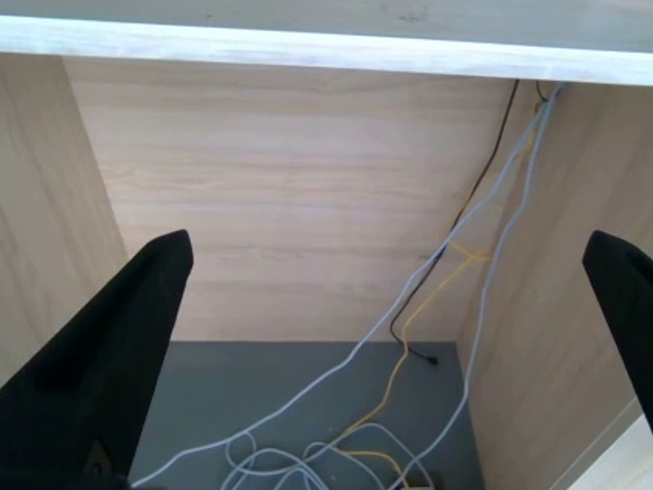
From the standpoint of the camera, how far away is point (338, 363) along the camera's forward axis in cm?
119.9

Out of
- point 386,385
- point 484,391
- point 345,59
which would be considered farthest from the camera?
point 386,385

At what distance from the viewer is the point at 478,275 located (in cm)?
107.7

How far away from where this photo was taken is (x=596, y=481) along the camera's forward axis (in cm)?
68.9

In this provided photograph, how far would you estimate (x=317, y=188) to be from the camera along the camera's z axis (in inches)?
36.82

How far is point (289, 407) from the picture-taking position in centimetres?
113.0

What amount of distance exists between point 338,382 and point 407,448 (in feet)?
0.682

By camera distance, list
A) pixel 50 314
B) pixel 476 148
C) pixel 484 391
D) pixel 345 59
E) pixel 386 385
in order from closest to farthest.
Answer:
pixel 345 59 → pixel 50 314 → pixel 476 148 → pixel 484 391 → pixel 386 385

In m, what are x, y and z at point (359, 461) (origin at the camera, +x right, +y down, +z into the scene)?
(0.069, 0.447, 1.053)

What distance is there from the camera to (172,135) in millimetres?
865

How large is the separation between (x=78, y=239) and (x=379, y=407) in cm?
68.6

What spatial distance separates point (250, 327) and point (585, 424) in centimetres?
75.1

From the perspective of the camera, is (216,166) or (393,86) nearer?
(393,86)

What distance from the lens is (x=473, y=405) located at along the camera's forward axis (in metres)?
1.099

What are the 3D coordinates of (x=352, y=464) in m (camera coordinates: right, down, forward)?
(0.056, 0.451, 1.048)

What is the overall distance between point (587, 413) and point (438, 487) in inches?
18.12

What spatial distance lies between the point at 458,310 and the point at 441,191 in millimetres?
346

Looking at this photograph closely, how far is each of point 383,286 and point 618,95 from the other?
597mm

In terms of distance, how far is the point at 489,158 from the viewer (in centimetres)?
88.8

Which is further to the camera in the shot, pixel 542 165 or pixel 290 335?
pixel 290 335

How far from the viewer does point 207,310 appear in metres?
1.168

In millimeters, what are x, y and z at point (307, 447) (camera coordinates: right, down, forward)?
(-36, 423, 1074)
